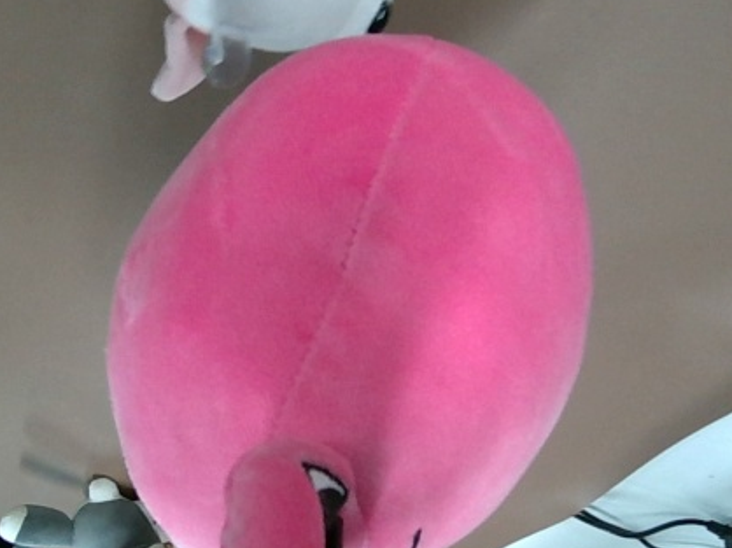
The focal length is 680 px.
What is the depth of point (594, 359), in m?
0.591
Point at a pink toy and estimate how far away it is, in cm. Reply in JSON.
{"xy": [351, 310], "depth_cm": 15.8}
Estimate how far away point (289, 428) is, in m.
0.150
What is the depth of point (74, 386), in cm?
78.6
